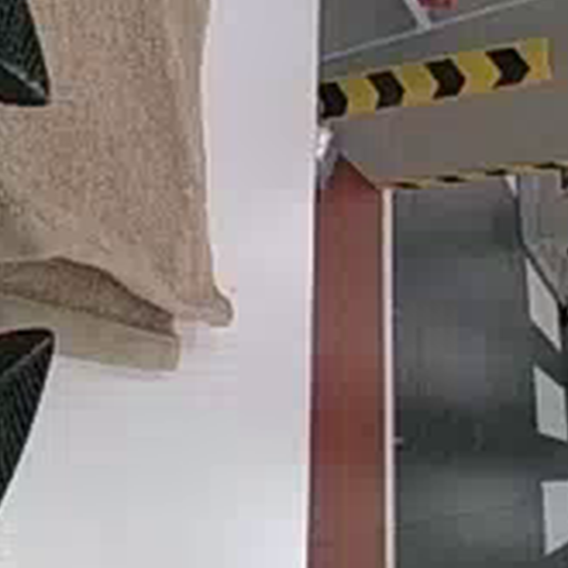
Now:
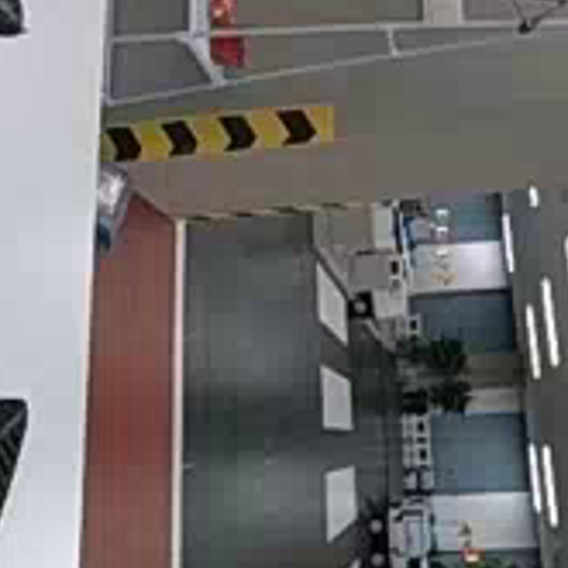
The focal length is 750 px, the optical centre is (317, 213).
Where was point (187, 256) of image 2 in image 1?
[394, 235]
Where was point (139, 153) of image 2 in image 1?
[346, 108]
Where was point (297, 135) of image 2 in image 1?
[510, 76]
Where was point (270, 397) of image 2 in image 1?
[479, 397]
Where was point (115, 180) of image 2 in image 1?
[324, 134]
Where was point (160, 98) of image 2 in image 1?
[366, 49]
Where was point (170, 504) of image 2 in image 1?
[383, 477]
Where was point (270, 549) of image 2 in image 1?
[485, 548]
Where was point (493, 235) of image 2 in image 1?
out of view
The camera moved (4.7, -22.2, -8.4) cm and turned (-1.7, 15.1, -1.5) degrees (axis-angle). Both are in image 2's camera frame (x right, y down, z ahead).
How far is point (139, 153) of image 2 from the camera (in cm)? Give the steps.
Same point in image 1: (346, 108)
Lens distortion: small
Corrected for the turn = (346, 108) rotated by (1.7, -15.1, 1.5) degrees = (148, 80)
Parallax in y = 80 - 153 = -73 px
Pixels from centre = 80 - 213 = -133 px
Depth = (focal length * move down - pixels from centre * move ahead) / parallax = (750 * (-22.2) - (-133) * (-8.4)) / (-73) = (-16650 - 1117.2) / (-73) = -17767.2 / (-73) = 243.4 cm
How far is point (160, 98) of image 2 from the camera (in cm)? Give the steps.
Same point in image 1: (366, 49)
Lens distortion: small
Corrected for the turn = (366, 49) rotated by (1.7, -15.1, 1.5) degrees = (171, 21)
Parallax in y = 21 - 98 = -77 px
Pixels from centre = 21 - 213 = -192 px
Depth = (focal length * move down - pixels from centre * move ahead) / parallax = (750 * (-22.2) - (-192) * (-8.4)) / (-77) = (-16650 - 1612.8) / (-77) = -18262.8 / (-77) = 237.2 cm
